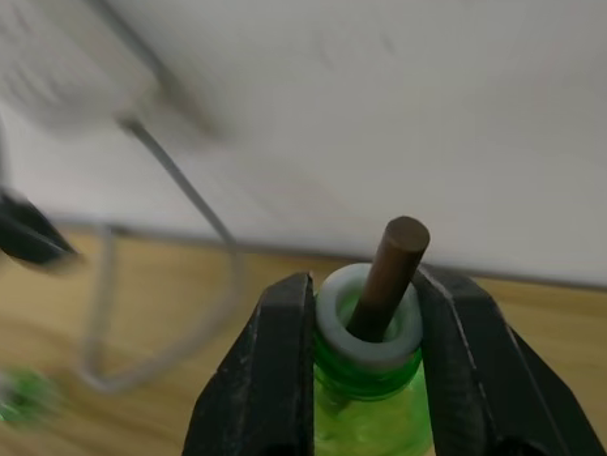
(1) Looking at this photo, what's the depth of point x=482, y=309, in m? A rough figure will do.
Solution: 0.08 m
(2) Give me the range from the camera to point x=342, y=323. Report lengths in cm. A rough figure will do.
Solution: 9 cm
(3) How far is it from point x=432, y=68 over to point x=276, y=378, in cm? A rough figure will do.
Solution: 16 cm
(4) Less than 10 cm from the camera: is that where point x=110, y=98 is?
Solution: No
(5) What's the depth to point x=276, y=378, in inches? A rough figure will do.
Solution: 3 in
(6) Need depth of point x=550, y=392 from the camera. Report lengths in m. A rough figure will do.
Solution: 0.06 m
